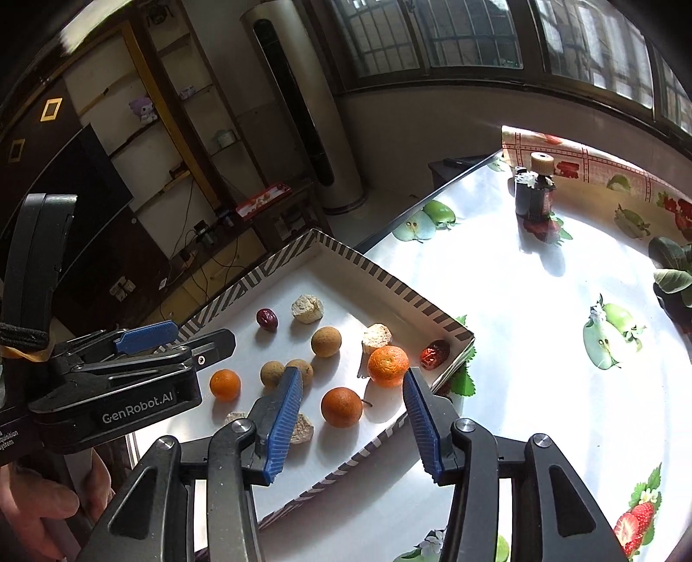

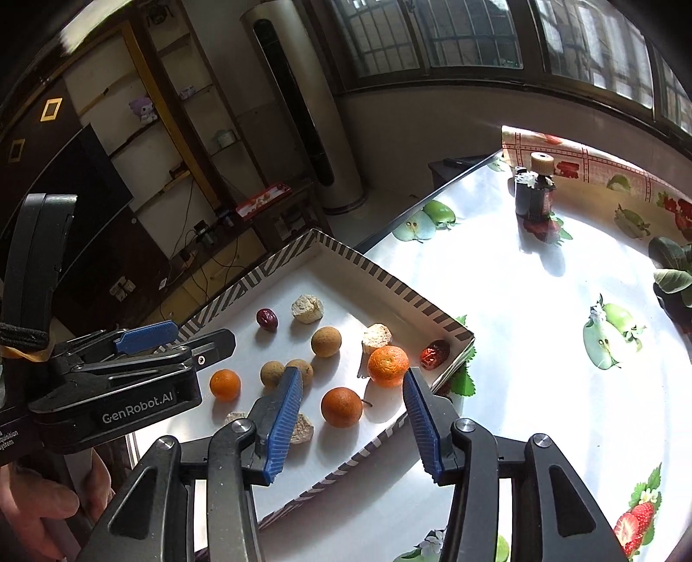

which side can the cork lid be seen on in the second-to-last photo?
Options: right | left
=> right
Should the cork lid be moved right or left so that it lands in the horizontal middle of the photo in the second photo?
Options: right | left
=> left
